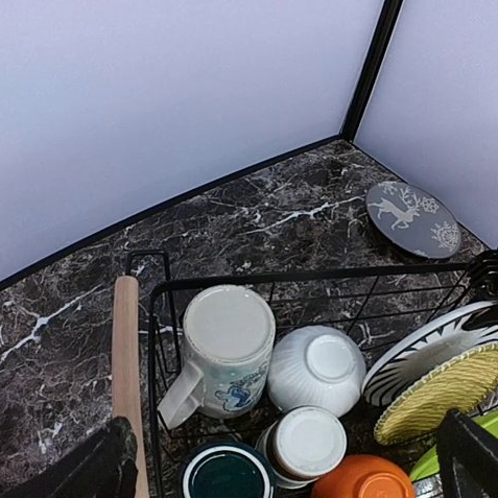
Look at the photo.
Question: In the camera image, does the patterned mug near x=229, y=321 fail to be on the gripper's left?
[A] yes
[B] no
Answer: [B]

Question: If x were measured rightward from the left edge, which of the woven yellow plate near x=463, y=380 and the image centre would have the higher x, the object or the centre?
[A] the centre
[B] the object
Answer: [B]

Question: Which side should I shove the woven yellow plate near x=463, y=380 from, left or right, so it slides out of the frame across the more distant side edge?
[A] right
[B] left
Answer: [A]

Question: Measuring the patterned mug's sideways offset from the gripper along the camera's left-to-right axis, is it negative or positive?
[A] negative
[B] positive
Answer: [A]

